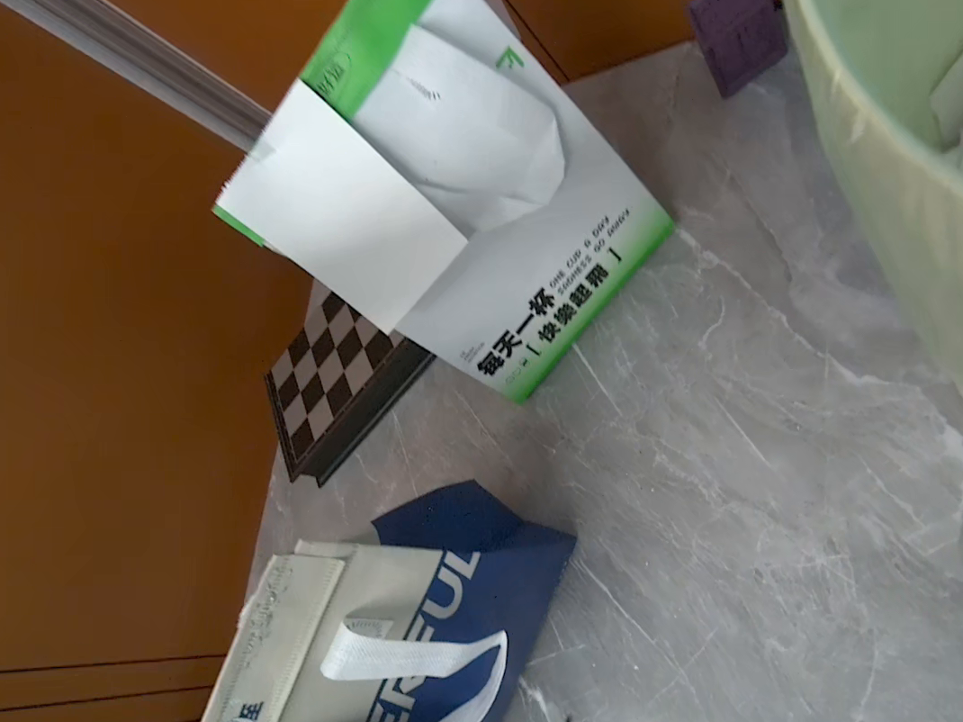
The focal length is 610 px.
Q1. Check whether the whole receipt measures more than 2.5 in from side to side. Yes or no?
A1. yes

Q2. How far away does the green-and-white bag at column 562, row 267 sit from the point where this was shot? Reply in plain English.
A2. The distance from the camera to the green-and-white bag at column 562, row 267 is 18.6 in.

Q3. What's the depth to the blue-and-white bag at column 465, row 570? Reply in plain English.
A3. The depth at the blue-and-white bag at column 465, row 570 is 13.6 in.

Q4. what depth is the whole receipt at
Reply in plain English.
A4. The distance from the camera to the whole receipt comes out to 15.1 in.

